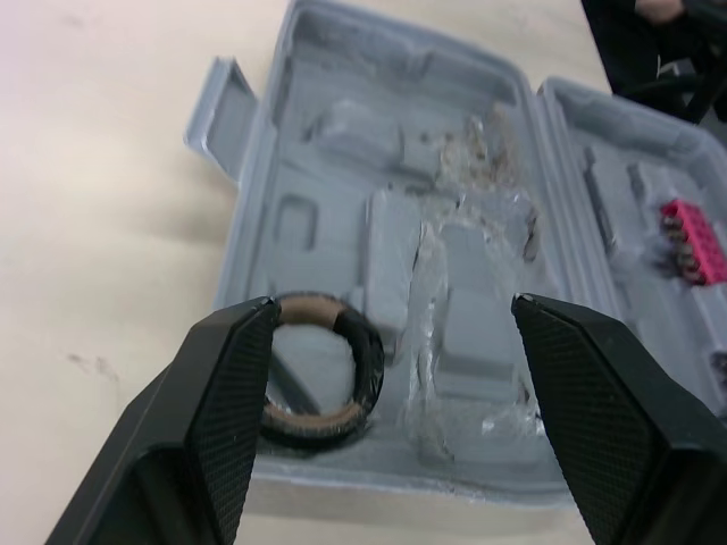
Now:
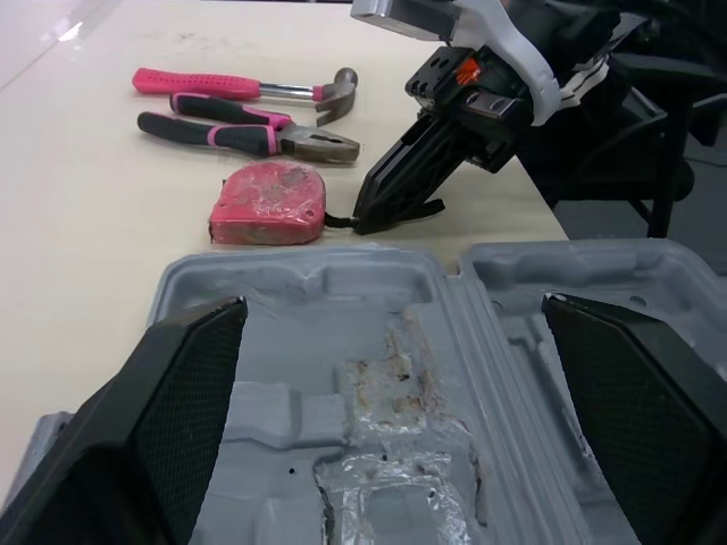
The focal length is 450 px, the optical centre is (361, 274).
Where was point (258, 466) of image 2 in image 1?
[364, 175]
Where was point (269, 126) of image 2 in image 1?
out of view
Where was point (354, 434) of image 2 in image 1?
[440, 178]
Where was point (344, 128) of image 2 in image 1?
out of view
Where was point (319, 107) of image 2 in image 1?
out of view
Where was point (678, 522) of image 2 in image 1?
on the gripper
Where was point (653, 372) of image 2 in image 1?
on the gripper
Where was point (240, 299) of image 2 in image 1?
on the gripper
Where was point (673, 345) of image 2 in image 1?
on the gripper
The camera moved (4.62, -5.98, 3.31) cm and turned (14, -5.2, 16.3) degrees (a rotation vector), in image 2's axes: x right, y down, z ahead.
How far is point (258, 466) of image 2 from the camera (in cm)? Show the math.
Match in image 1: (364, 175)
Lens distortion: small
Without the rotation = (364, 175) rotated by (-14, 5.2, -16.3) degrees = (392, 282)
Disparity in y = 282 − 466 = -184 px
Pixels from centre = 282 − 274 = 8 px
Depth = (focal length × move down − pixels from centre × move ahead) ÷ disparity = (450 × (-5.98) − 8 × 3.31) ÷ (-184) = (-2691 − 26.48) ÷ (-184) = -2717.48 ÷ (-184) = 14.8 cm
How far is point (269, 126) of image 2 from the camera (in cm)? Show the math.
Match in image 1: out of view, so can't triangulate
Estimated depth ≈ 29.9 cm
